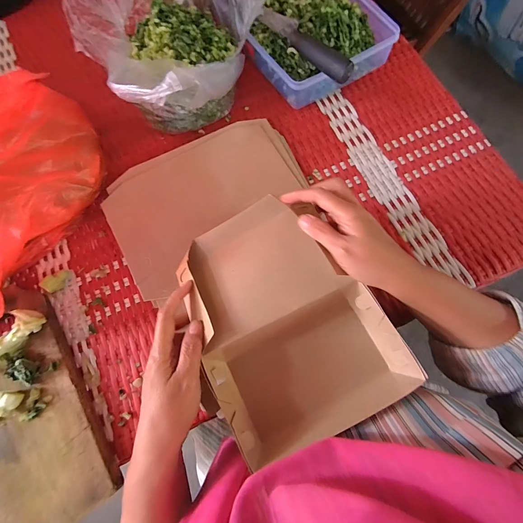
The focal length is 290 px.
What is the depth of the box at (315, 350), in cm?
31.3
